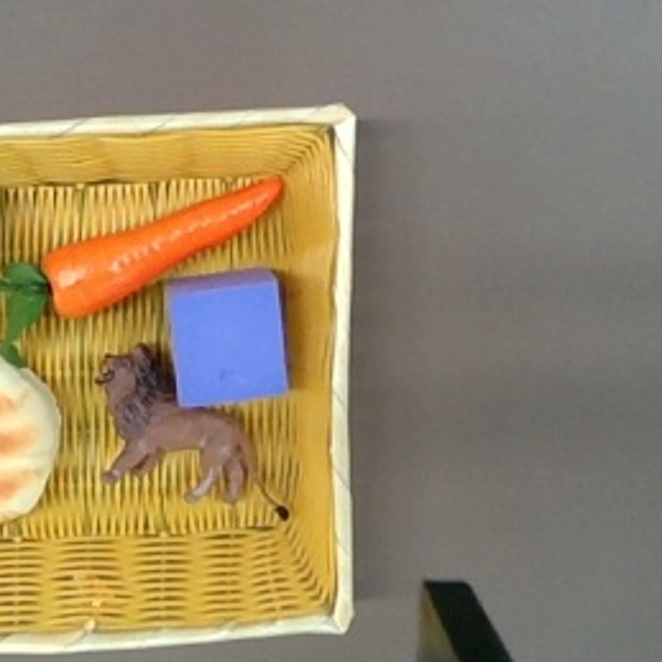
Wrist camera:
**Which side of the carrot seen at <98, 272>, right or left from the camera's view, can a gripper come in from sideways with no risk of bumping the purple block seen at <223, 315>?**
Left.

**Seen from the camera, in which direction would pushing the carrot sideways never bring it nearer to the purple block seen at <223, 315>: right or left?**
Left.

